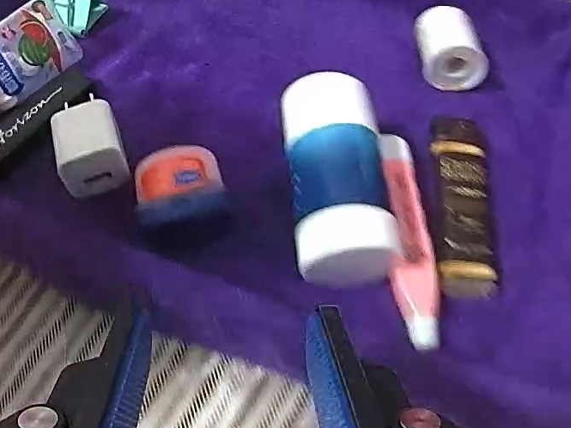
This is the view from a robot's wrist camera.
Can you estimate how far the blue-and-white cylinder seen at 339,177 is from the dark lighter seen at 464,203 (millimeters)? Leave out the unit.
59
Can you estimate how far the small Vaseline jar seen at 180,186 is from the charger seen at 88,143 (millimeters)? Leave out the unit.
42
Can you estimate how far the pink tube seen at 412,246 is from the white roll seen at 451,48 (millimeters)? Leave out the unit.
96
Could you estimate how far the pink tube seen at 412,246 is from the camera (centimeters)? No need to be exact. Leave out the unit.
18
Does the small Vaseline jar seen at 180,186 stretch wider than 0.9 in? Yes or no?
yes
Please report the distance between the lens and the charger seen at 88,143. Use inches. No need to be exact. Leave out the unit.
8
